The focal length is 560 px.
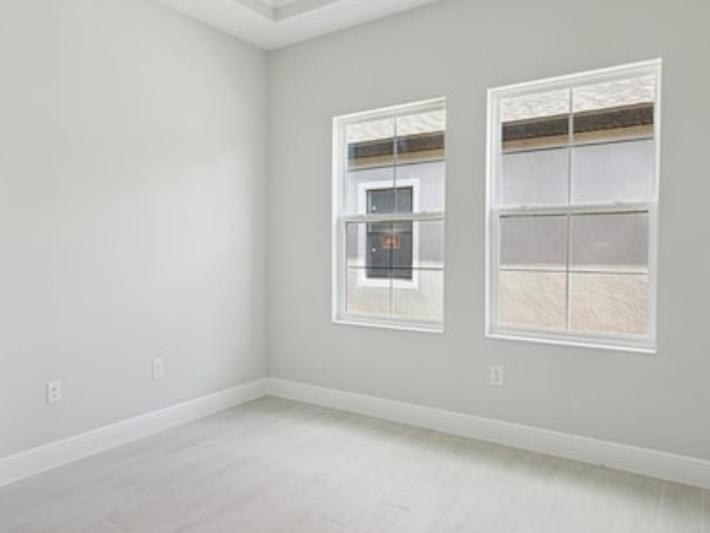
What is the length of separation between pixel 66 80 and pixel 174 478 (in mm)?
2237

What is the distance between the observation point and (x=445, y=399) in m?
3.76

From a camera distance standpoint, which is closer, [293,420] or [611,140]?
[611,140]

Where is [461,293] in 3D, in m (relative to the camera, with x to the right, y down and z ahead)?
(0.66, 0.16, 3.68)

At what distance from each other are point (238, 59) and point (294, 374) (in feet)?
8.17

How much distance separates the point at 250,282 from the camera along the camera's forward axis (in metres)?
4.34

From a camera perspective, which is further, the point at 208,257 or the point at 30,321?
the point at 208,257

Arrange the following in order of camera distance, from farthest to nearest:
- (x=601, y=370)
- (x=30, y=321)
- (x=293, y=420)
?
(x=293, y=420)
(x=601, y=370)
(x=30, y=321)

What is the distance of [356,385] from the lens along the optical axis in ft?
13.5

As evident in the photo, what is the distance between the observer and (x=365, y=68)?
397cm

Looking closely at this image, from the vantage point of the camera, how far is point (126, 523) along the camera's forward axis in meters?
2.41

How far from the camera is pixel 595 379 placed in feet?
10.8

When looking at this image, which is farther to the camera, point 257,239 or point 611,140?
point 257,239

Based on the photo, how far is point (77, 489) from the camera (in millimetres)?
2685

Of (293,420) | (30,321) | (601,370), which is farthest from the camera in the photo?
(293,420)

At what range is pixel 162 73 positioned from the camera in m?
3.48

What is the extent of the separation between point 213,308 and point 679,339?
281 centimetres

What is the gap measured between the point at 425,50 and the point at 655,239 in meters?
1.79

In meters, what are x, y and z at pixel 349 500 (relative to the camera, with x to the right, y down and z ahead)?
(-0.04, 1.10, 2.74)

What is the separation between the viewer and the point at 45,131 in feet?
9.15

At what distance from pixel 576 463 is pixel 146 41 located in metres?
3.56

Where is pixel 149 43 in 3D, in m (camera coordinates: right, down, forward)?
(-1.33, -1.44, 3.37)

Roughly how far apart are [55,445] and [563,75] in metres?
3.52
